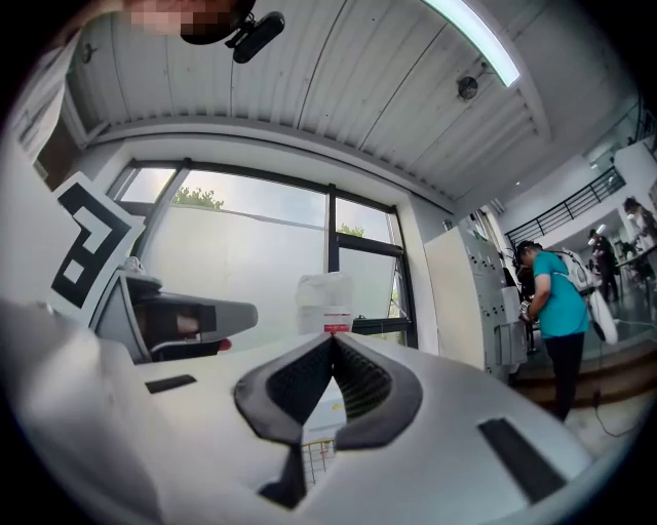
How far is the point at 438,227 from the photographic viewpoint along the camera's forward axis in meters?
1.62

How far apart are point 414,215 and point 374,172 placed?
2.035 feet

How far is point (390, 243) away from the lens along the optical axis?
1.71 metres

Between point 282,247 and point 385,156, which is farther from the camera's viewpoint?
point 385,156

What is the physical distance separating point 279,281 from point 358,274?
0.70 meters

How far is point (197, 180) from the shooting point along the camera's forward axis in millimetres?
1101

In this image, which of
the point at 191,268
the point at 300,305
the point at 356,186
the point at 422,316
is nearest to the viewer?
the point at 300,305

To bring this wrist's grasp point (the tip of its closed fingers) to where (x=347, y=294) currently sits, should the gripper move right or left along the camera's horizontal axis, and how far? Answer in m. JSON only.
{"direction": "right", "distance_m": 0.069}

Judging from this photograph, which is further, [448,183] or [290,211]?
[448,183]

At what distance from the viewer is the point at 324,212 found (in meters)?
1.47

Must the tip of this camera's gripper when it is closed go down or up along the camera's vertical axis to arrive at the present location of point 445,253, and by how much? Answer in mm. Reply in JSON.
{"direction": "up", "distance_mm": 96}

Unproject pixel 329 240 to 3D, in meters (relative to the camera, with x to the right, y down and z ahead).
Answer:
(-0.026, -0.155, 1.284)

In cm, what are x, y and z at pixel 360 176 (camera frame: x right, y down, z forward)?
(28.5, -81.7, 141.7)

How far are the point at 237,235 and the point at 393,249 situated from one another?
1.46m

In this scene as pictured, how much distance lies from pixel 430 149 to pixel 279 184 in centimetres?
161.4

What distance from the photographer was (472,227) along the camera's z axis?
7.270 ft

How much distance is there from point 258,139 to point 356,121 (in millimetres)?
895

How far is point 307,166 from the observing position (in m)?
1.32

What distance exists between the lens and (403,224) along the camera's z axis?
163.7 centimetres

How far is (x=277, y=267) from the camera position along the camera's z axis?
1.15 metres

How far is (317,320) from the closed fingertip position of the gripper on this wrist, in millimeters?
468

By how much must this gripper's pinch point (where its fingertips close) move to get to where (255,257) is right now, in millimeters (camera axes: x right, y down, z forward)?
(-579, -61, 997)

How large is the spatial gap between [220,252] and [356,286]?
1.16 meters

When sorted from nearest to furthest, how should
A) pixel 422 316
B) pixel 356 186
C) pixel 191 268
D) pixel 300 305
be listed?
pixel 300 305
pixel 191 268
pixel 422 316
pixel 356 186

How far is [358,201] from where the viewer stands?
1656 mm

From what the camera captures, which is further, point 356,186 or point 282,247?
point 356,186

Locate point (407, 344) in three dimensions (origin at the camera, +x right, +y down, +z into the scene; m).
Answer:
(0.739, 0.842, 1.325)
